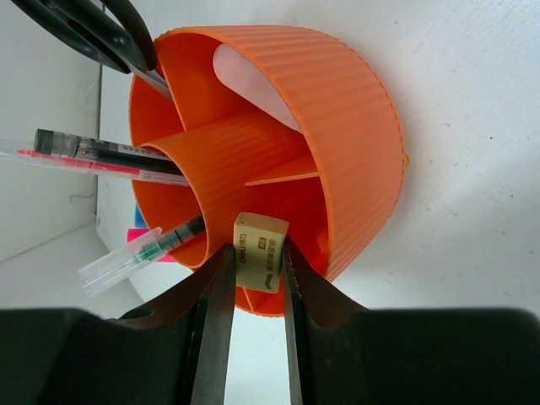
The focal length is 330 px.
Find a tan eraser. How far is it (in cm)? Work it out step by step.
Location: (257, 251)
Endpoints: (252, 289), (262, 215)
Size in pixels = √((262 - 252)² + (289 - 215)²) = 75 px
True size ≈ 3.4 cm
Depth = focal length × true size / size in pixels = 330 × 3.4 / 75 = 15.0 cm
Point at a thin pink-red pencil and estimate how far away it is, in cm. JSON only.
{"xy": [111, 169], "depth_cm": 14.4}
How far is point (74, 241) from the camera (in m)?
0.69
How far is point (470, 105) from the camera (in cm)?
16.1
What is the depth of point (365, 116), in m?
0.14
